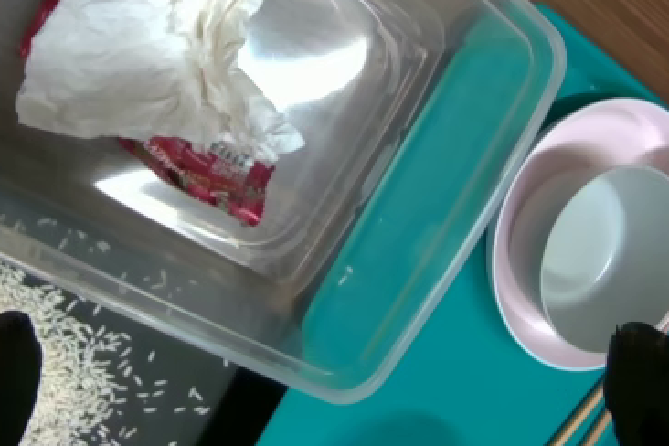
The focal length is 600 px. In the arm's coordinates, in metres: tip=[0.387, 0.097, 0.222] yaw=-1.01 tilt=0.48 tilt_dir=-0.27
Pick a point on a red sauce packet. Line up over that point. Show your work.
Red sauce packet: pixel (203, 161)
Spot straight below the gripper: (174, 153)
Gap right in the image ~ 0.013 m
Gap up in the image ~ -0.005 m
Image right, in the arm's axes = (cos(yaw), sin(yaw)) = (cos(-1.01), sin(-1.01)) = (0.532, -0.847)
Image up, in the arm's axes = (-sin(yaw), cos(yaw)) = (0.847, 0.532)
Move = gap right * image right + gap up * image up = 0.013 * (0.532, -0.847) + (-0.005) * (0.847, 0.532) = (0.003, -0.014) m
New position = tip + move = (0.387, 0.097) + (0.003, -0.014) = (0.390, 0.083) m
Distance to move = sqrt(0.003**2 + (-0.014)**2) = 0.014 m
Lined up to begin with (within 0.02 m)? 0.014 < 0.02, so yes
